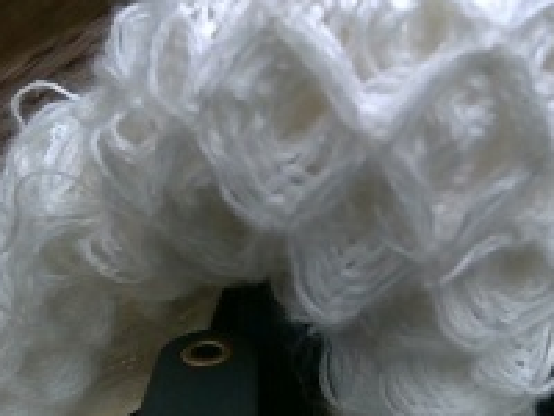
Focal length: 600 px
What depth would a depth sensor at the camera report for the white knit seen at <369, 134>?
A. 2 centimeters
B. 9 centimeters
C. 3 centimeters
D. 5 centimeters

D

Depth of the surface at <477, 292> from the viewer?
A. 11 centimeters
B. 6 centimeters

B

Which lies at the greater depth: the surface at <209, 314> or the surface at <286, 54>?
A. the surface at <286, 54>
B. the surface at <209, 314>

B

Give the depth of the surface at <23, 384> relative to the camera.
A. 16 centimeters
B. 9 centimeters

B

